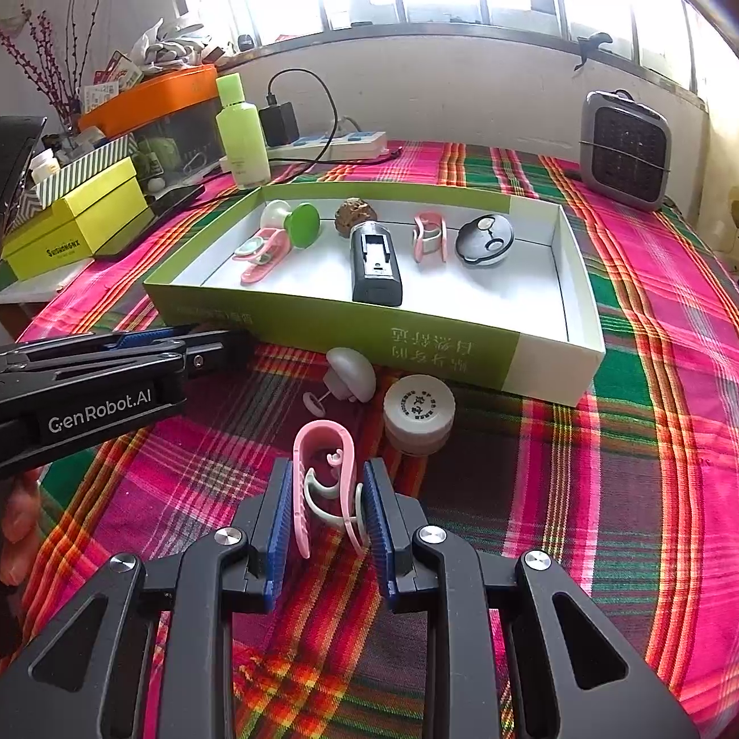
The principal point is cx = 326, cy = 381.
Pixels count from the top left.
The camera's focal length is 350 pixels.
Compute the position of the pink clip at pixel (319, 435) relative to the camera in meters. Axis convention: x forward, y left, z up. (0.123, 0.002, -0.019)
